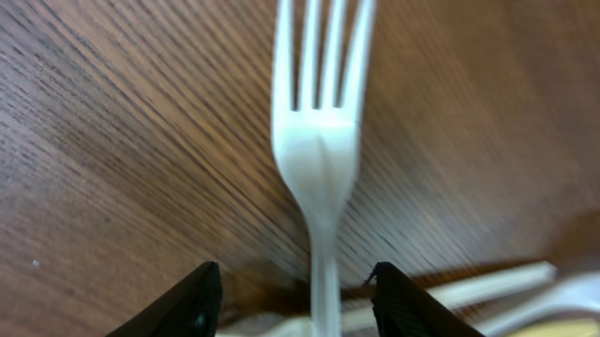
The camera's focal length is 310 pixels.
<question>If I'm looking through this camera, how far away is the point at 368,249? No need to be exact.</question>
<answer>It's roughly 5 inches from the lens.</answer>
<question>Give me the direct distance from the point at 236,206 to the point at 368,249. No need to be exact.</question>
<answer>Just about 2 inches.</answer>
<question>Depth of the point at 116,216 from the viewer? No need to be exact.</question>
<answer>The depth is 4 inches.</answer>
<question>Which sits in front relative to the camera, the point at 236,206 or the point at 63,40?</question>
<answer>Looks like the point at 63,40.</answer>
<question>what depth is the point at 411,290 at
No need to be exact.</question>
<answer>The depth is 3 inches.</answer>
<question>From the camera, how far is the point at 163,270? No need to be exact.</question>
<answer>Estimated at 4 inches.</answer>
